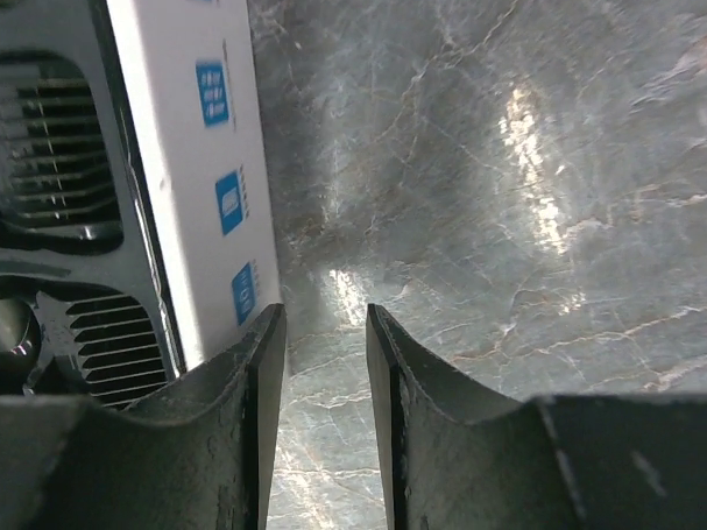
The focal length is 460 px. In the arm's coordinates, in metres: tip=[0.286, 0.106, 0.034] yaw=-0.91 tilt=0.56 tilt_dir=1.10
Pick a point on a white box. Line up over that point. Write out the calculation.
White box: at (179, 22)
Spot straight below the gripper: (341, 287)
Error right in the image ≈ -0.029 m
Error up in the image ≈ 0.086 m
Image right, in the arm's axes = (cos(yaw), sin(yaw)) = (cos(-0.91), sin(-0.91)) = (0.614, -0.790)
Image up, in the arm's axes = (-sin(yaw), cos(yaw)) = (0.790, 0.614)
Move = error right · image right + error up · image up = -0.029 · (0.614, -0.790) + 0.086 · (0.790, 0.614) = (0.050, 0.076) m
New position = tip + move = (0.286, 0.106) + (0.050, 0.076) = (0.336, 0.182) m
Length of the move = √(0.050² + 0.076²) = 0.091 m
Lined up before moving (within 0.02 m)? 0.091 ≥ 0.02, so no
